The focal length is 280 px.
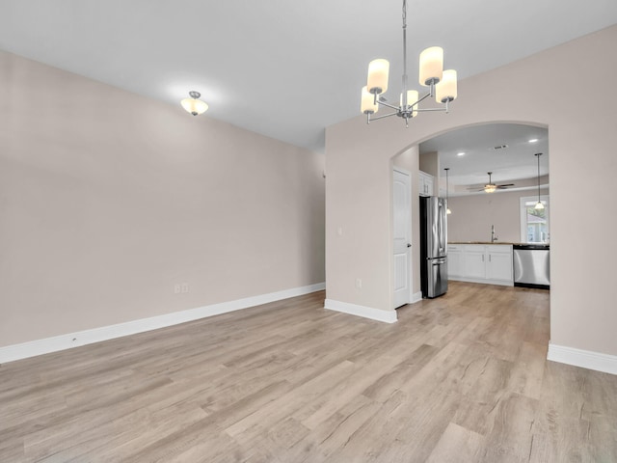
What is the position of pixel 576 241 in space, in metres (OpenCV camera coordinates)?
(2.38, 0.09, 2.46)

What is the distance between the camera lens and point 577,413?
1771 mm

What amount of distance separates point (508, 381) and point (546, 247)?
522cm

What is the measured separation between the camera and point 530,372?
90.7 inches

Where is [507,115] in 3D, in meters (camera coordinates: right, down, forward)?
(2.01, -1.17, 2.79)

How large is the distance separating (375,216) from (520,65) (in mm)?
2163

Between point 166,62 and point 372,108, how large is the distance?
219 cm

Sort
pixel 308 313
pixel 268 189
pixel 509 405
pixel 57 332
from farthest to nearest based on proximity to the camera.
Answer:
pixel 268 189 → pixel 308 313 → pixel 57 332 → pixel 509 405

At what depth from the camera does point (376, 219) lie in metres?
3.85

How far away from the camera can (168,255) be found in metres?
3.69

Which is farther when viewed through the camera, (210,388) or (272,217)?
(272,217)

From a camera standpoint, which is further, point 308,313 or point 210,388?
point 308,313

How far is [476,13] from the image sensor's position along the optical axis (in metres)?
2.18

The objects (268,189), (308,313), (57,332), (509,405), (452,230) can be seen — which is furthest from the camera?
(452,230)

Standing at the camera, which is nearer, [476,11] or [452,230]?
[476,11]

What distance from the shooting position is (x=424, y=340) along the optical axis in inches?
120

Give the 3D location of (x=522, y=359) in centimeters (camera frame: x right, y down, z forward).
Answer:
(197, 118, 256)

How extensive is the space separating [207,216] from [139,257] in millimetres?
1060

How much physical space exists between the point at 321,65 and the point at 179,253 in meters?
2.93

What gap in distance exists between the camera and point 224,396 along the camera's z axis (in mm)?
1998

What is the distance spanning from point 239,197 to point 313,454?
3.71 m

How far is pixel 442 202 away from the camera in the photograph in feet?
17.4

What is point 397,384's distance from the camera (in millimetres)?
2146
